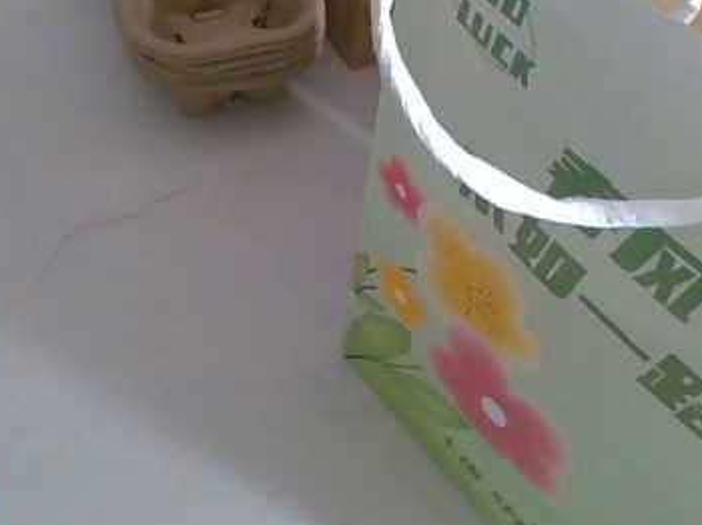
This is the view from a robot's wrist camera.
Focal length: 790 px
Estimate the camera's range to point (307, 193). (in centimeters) 42.6 cm
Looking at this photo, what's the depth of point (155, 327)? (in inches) 14.7 in
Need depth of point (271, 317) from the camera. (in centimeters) 38.3 cm
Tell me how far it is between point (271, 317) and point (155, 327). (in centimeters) 5.5 cm
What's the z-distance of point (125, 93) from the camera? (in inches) 17.8 in
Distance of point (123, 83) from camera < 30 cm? No
